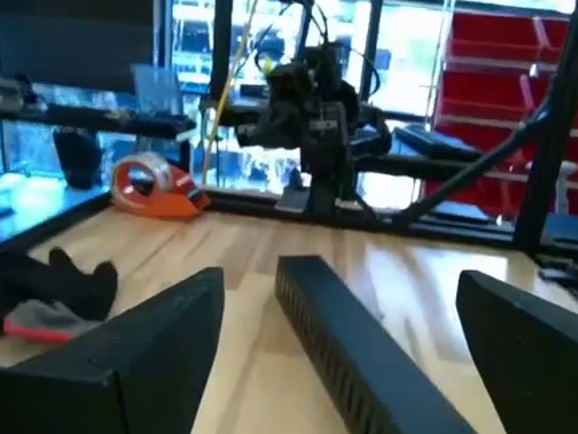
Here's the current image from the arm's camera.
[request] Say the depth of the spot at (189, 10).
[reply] 3187 millimetres
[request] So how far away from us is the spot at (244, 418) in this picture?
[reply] 322 millimetres
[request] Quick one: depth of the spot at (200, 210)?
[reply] 735 millimetres
